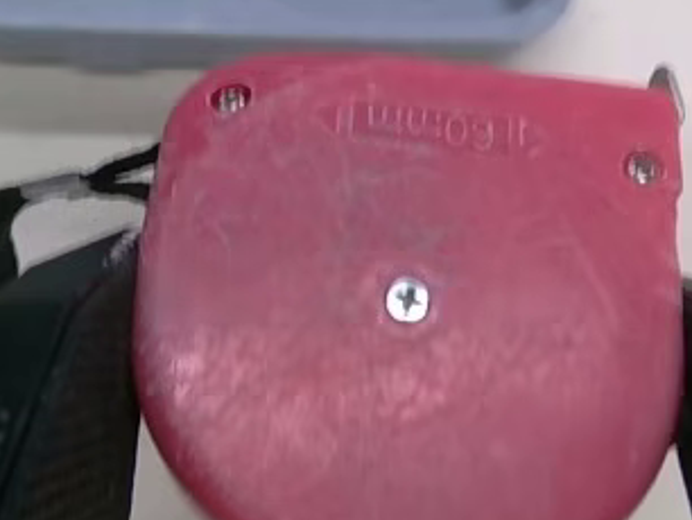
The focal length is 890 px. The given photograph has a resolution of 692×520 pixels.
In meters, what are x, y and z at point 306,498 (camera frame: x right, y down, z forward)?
(-0.004, 0.022, 0.083)

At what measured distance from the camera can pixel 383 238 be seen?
0.091m

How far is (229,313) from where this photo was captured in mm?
88

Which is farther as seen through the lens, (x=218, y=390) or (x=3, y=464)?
(x=218, y=390)

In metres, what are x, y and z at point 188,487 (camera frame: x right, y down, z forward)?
(-0.015, 0.022, 0.085)

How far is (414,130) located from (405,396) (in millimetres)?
29

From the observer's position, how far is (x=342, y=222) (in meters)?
0.092

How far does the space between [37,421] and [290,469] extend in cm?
2.7

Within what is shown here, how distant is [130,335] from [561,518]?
0.047 meters

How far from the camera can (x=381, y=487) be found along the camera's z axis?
84mm

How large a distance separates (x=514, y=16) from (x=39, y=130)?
0.285ft

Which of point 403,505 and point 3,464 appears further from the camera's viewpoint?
point 403,505

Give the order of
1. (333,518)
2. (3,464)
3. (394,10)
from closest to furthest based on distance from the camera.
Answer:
1. (3,464)
2. (333,518)
3. (394,10)

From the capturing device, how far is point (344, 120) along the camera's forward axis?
9.6 cm

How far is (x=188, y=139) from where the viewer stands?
9.6cm

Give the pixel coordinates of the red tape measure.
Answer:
(408,349)

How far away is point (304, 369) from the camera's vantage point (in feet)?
0.284

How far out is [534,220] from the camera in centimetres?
9.4
